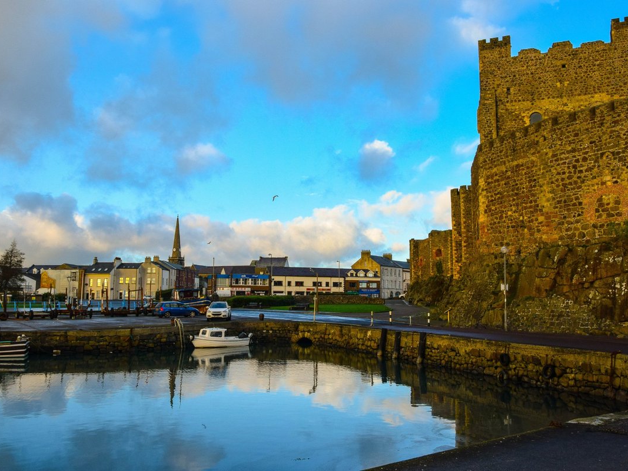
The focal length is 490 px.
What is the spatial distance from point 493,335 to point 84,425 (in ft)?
50.8

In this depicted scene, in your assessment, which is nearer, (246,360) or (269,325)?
(246,360)

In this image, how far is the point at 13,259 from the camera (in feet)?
256

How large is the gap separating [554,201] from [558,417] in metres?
11.6

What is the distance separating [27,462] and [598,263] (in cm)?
2007

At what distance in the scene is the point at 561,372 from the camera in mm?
15897

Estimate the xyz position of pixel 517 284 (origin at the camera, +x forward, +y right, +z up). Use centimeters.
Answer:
(2293, 947, -229)

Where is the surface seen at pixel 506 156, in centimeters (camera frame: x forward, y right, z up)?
(2551, 995, 406)

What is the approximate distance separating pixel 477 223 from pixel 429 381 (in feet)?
39.0

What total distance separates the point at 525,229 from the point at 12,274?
221ft

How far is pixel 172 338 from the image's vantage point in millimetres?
32521

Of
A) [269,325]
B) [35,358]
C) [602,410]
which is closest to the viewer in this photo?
[602,410]

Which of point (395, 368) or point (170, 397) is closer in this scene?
point (170, 397)

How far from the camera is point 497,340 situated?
1875 centimetres

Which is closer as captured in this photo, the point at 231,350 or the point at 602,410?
the point at 602,410

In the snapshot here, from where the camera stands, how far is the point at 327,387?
2007 cm

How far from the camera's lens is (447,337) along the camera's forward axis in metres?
21.8

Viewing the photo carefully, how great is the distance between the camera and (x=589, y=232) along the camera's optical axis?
2097 centimetres

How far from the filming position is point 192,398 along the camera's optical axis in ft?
59.8

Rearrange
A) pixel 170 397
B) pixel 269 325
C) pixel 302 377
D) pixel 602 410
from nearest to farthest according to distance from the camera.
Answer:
pixel 602 410, pixel 170 397, pixel 302 377, pixel 269 325

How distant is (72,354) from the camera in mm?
29331

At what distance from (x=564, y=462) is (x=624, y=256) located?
15386 millimetres

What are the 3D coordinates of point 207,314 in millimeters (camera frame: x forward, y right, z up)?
(39358, -8453, -6241)
